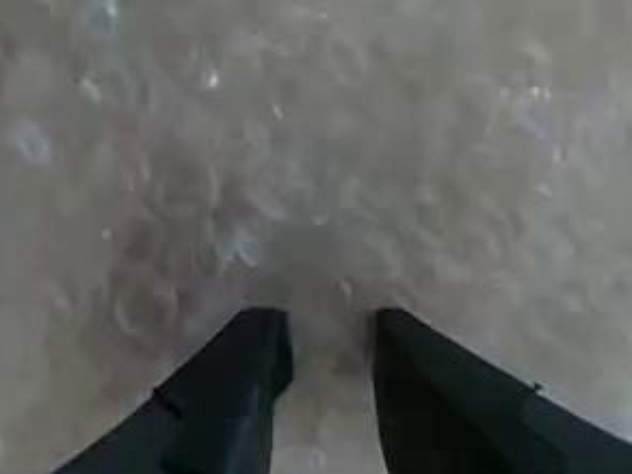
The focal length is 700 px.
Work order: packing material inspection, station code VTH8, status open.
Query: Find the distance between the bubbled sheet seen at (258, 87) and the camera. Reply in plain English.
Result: 3.9 in from the camera.
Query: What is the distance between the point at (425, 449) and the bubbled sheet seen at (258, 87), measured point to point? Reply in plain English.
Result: My estimate is 2.1 in.
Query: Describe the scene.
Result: Two dark gripper fingers reach in from the bottom of a blurry close-up view. Behind them, a greyish, translucent surface with a bubbly texture and small shiny highlights fills the frame.
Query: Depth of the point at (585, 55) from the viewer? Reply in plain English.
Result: I'd estimate 4.2 in.
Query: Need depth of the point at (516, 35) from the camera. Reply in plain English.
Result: The depth is 4.1 in.
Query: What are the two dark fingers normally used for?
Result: Gripping and holding objects
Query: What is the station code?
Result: The station code is VTH8.
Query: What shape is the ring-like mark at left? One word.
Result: Round
